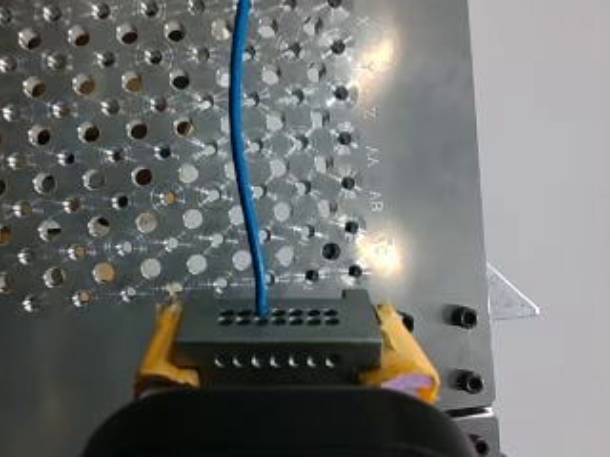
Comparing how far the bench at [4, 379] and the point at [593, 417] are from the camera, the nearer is the bench at [4, 379].
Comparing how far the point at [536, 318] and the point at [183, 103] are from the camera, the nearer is the point at [183, 103].
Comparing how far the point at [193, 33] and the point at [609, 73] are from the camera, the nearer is the point at [193, 33].
